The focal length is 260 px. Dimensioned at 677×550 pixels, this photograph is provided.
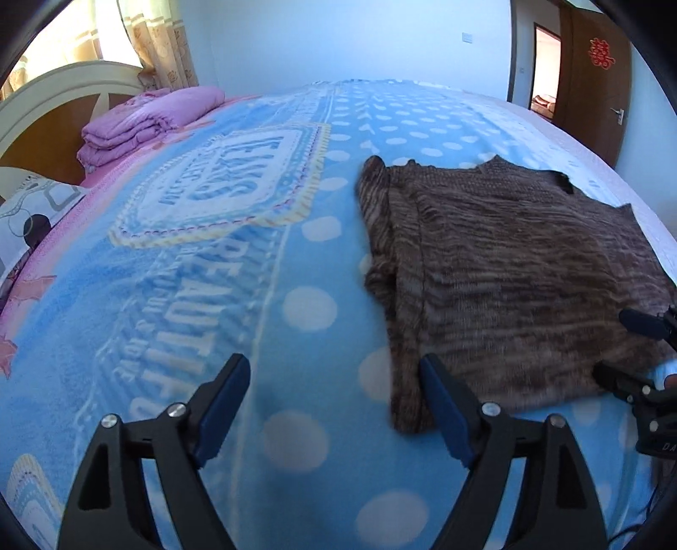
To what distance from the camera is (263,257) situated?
177mm

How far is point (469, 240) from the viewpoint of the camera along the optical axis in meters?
0.167

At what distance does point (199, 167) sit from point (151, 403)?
0.332 meters

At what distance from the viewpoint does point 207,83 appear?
1.349 m

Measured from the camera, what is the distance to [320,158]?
282 millimetres

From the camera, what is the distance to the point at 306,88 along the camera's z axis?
0.817m

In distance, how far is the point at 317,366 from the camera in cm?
12.5

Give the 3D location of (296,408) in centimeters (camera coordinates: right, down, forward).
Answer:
(-1.6, 5.6, 11.2)

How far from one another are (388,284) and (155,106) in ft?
3.129

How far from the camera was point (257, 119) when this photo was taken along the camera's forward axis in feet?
1.524

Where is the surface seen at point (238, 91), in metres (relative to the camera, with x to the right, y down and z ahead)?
(-0.764, -1.630, 1.580)

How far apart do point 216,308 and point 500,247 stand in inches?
7.99

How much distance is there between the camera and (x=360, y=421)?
0.106 meters

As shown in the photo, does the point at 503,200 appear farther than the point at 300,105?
No

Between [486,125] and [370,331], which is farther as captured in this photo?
[486,125]

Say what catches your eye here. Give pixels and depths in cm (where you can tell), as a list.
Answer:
- folded pink quilt (144,123): 53.4 cm
- light-blue polka-dot fleece blanket (211,296): 15.8 cm
- brown wooden door (593,85)

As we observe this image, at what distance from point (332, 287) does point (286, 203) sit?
108 millimetres

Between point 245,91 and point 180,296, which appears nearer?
point 180,296
